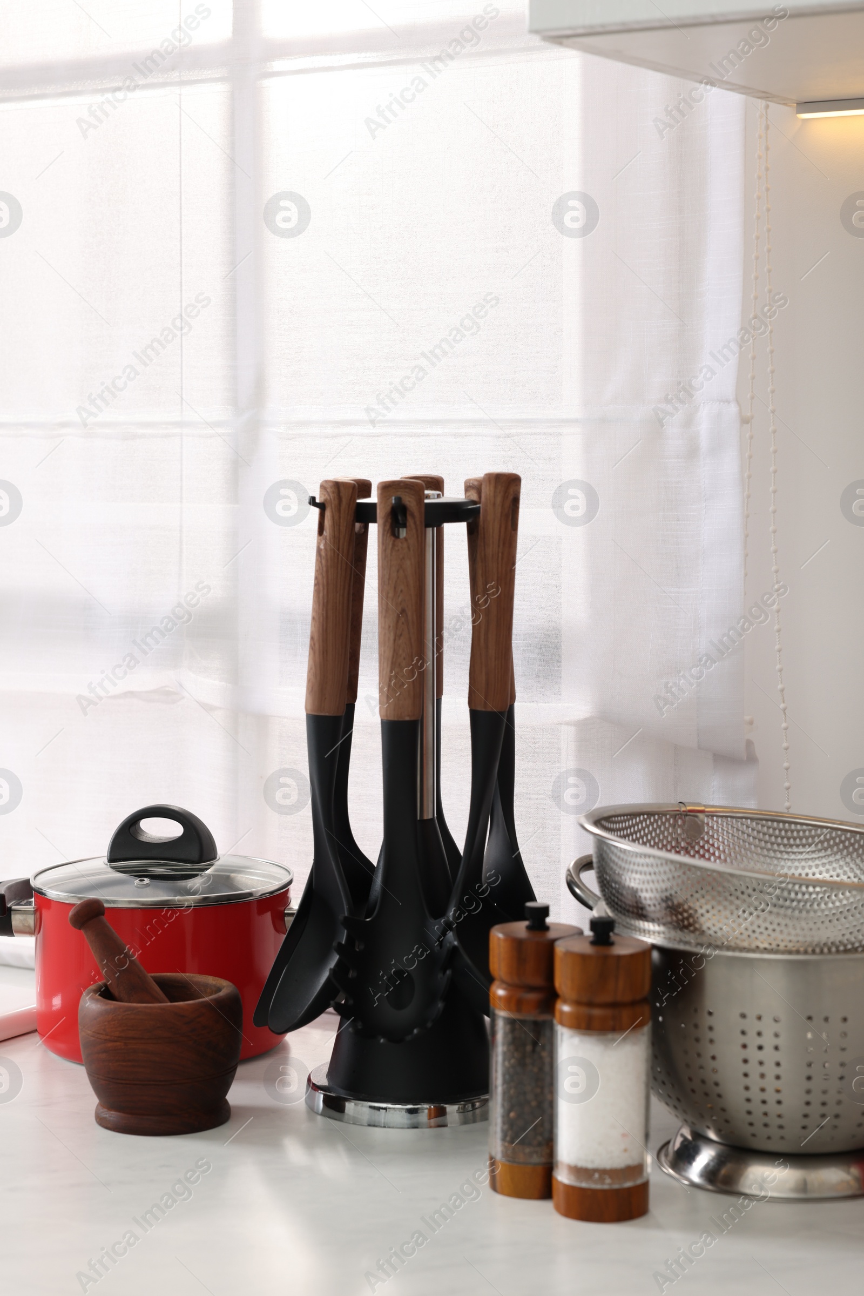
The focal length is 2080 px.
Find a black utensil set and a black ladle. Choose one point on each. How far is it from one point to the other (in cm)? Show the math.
Black utensil set: at (420, 867), depth ≈ 129.5 cm
Black ladle: at (323, 738), depth ≈ 129.8 cm
Gap in the image plane ≈ 10.1 cm
Depth gap = 129.8 - 129.5 = 0.3 cm
Total distance = √(gap in the image plane² + depth gap²) = √(10.1² + 0.3²) = 10.1 cm
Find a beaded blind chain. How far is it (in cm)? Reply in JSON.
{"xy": [774, 414], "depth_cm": 145.7}
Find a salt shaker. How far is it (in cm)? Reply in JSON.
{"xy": [601, 1073], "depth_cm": 115.2}
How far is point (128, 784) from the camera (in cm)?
168.6
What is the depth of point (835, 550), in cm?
145.3
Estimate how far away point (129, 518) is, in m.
1.665
